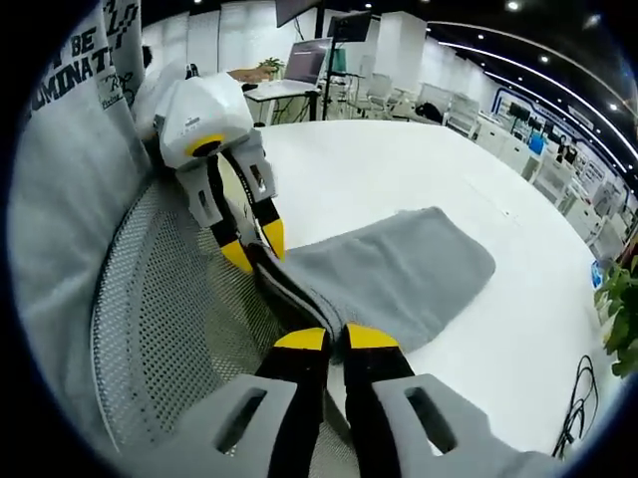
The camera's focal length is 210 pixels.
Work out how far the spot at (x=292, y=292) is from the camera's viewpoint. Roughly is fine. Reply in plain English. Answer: From the lens, the spot at (x=292, y=292) is about 0.15 meters away.
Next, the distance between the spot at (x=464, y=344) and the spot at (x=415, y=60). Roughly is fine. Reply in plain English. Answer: The spot at (x=464, y=344) and the spot at (x=415, y=60) sit about 4.93 meters from each other.
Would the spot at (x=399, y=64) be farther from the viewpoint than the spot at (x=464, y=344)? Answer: Yes
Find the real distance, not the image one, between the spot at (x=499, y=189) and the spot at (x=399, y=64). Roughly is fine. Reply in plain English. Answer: The segment joining the spot at (x=499, y=189) and the spot at (x=399, y=64) has a length of 4.11 meters.
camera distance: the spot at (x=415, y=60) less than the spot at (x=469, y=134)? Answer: No
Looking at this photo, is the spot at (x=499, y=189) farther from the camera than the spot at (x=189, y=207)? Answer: Yes
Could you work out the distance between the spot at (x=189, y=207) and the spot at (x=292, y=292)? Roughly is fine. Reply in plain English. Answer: The distance from the spot at (x=189, y=207) to the spot at (x=292, y=292) is 0.12 meters.
